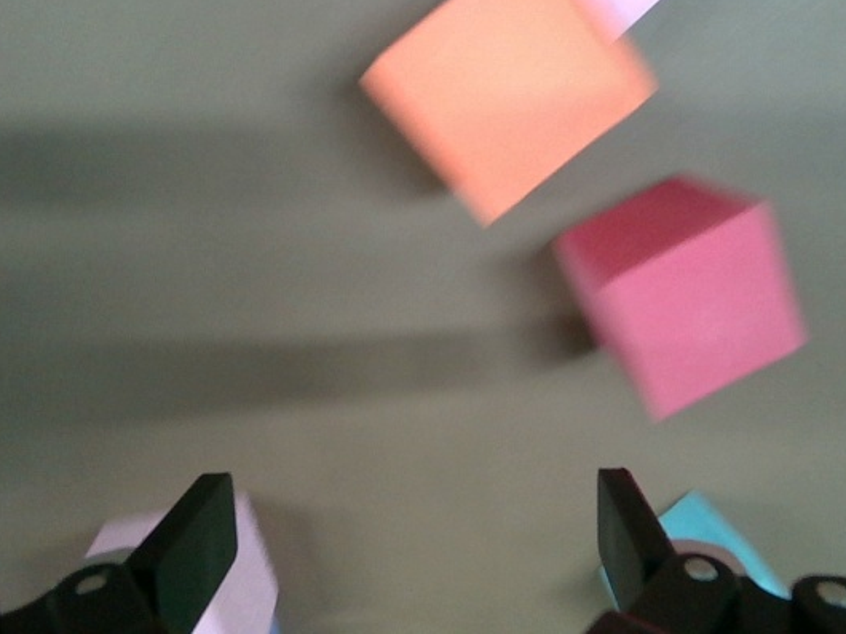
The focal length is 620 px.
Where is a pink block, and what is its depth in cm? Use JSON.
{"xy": [676, 273], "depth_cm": 20.8}
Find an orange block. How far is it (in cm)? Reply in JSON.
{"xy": [513, 75], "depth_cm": 18.2}
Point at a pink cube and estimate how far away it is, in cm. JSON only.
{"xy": [243, 602], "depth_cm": 25.3}
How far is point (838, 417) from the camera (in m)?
0.309
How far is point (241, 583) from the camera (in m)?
0.257
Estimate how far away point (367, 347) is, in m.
0.264
